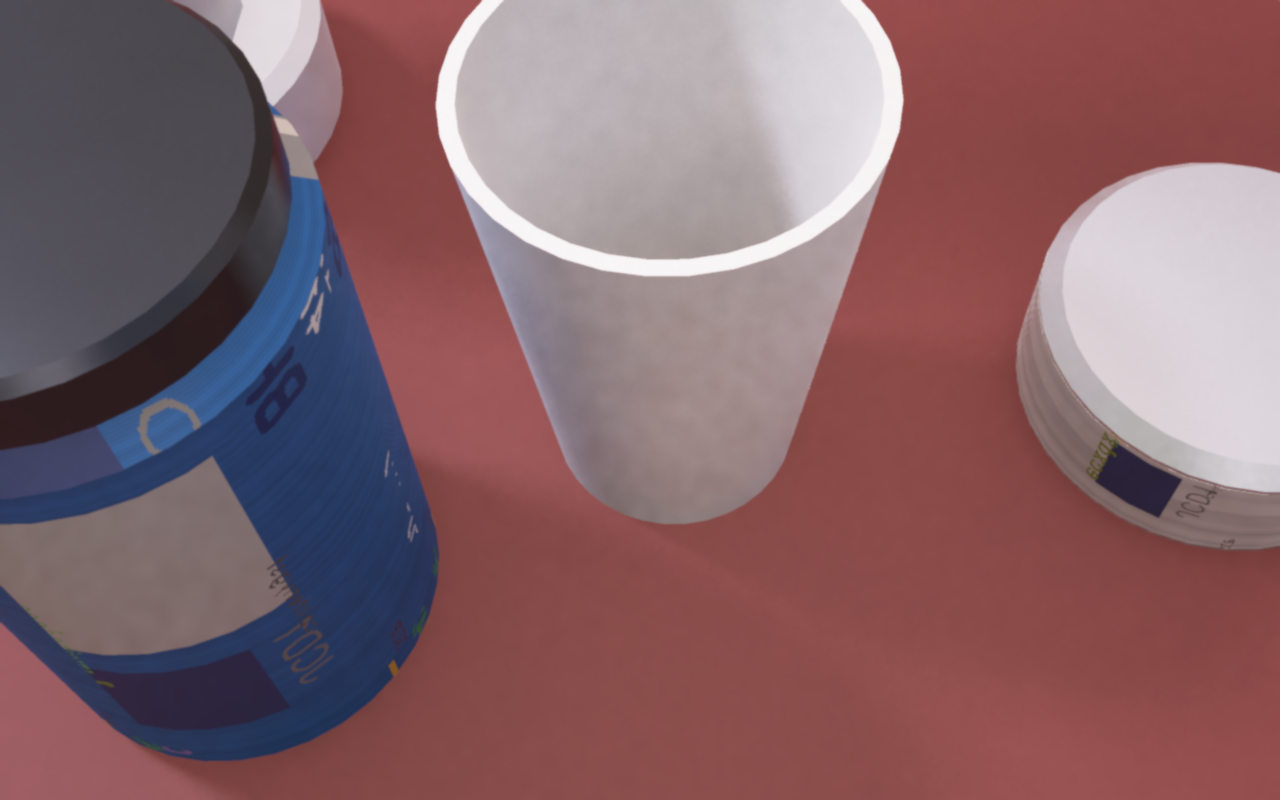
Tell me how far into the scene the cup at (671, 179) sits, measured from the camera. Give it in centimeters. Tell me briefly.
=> Roughly 30.9 centimeters from the viewpoint.
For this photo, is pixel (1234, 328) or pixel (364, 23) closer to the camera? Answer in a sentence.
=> The closer one is pixel (1234, 328).
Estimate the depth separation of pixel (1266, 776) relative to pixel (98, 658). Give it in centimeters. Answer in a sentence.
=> That's about 4.5 centimeters.
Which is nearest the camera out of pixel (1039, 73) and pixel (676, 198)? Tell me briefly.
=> Pixel (676, 198), I think.
